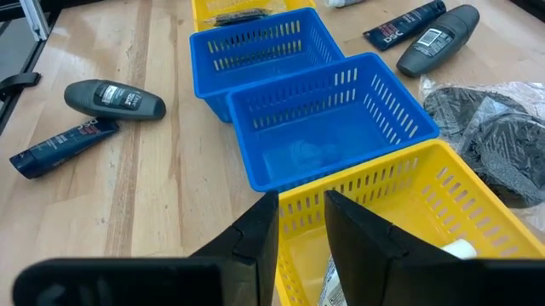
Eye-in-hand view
remaining fingertip advance to the slotted plastic yellow bin at [417, 185]	112 mm
forward gap from the gripper tips along the approach axis to the navy Dollar Shave Club tube at [37, 161]	169 mm
the slotted plastic yellow bin at [417, 185] offset left or right of the fingertips	Right 111 mm
